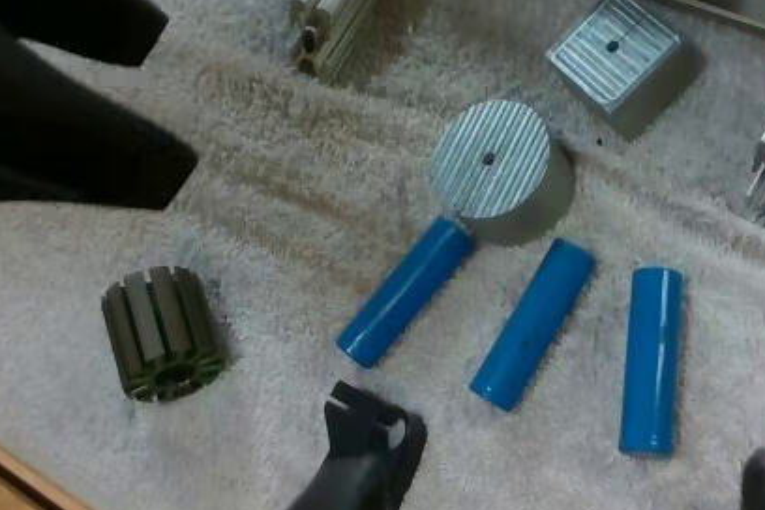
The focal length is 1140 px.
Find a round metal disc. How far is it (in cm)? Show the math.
Location: (501, 173)
Edge pixels: (462, 115), (539, 233)
Size in the image = √((539 − 462)² + (233 − 115)²) = 141 px
True size ≈ 5.5 cm
Distance from the camera = focal length × true size ÷ size in the image = 1140 × 5.5 ÷ 141 = 44.5 cm
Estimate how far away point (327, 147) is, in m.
0.496
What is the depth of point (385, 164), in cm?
48.1
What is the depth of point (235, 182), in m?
0.506
